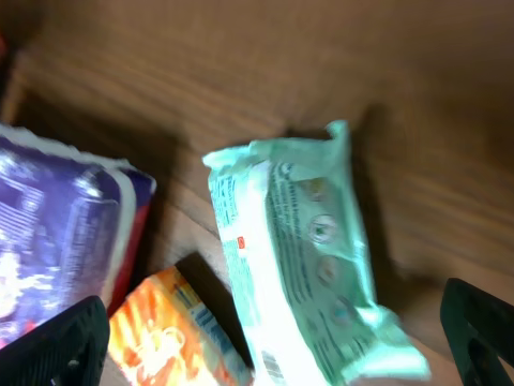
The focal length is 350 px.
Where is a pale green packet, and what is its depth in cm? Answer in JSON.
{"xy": [327, 339], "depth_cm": 13.6}
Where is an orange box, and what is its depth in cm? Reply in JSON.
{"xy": [170, 349], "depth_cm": 16.7}
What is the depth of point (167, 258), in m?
0.20
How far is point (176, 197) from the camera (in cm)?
19.7
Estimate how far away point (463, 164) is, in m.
0.15
